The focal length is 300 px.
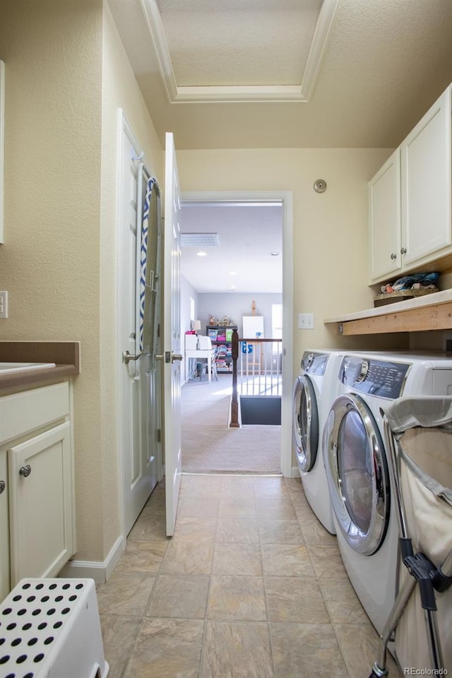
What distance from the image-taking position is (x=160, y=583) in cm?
120

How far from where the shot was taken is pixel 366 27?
1303 mm

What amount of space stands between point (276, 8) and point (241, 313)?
8216 mm

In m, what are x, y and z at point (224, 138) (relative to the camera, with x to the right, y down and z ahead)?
(-0.01, -1.36, 2.01)

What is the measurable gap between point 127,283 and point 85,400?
60 centimetres

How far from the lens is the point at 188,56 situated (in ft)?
4.85

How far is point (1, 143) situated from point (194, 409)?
3.46m

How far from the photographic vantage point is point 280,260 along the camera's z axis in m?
5.47

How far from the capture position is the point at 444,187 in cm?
134

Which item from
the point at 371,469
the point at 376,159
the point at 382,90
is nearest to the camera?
the point at 371,469

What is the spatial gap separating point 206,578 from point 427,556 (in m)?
0.93

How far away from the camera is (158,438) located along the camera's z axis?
6.75ft

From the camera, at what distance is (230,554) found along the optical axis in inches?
53.7

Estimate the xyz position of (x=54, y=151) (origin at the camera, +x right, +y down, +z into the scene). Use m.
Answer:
(-0.69, -0.75, 1.19)

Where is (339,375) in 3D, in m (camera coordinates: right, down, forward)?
(0.53, 0.17, 1.38)

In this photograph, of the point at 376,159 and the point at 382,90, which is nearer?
the point at 382,90

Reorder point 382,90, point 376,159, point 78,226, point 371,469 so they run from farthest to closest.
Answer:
point 376,159 > point 382,90 > point 78,226 > point 371,469

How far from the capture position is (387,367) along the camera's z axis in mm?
1006

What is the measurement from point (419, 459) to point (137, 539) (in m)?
1.36

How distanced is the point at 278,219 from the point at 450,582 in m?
3.54

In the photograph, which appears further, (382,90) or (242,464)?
(242,464)

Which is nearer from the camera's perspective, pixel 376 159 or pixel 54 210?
pixel 54 210

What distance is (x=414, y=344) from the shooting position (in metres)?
2.11
